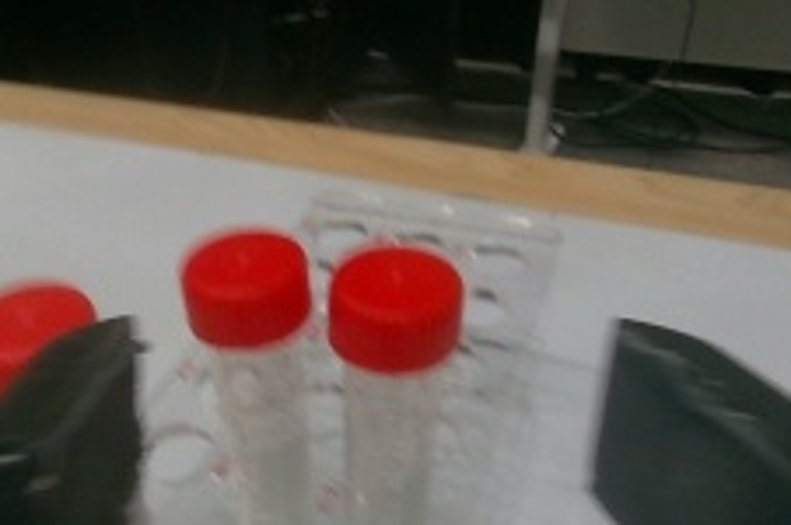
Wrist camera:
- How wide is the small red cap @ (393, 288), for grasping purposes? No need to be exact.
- About 0.02 m, judging by the image.
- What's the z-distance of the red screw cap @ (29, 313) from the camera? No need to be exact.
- It's roughly 0.11 m from the lens.
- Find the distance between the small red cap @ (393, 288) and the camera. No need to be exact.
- 0.11 m, roughly.
